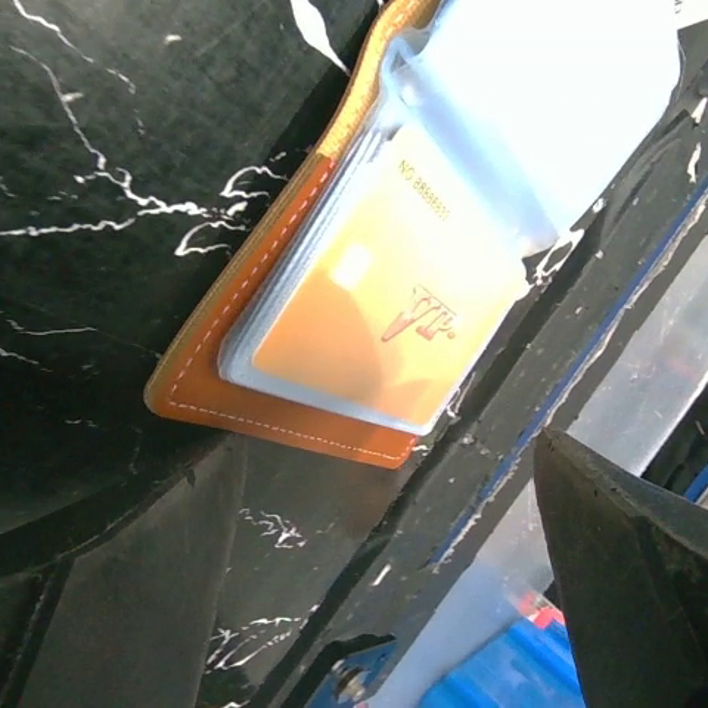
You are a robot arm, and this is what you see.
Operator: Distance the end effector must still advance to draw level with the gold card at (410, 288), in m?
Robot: 0.024 m
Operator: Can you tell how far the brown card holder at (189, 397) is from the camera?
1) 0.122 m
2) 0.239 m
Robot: 1
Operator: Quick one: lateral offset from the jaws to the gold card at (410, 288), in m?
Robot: 0.006 m to the right
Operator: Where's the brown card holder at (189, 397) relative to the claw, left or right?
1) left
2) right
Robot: 1
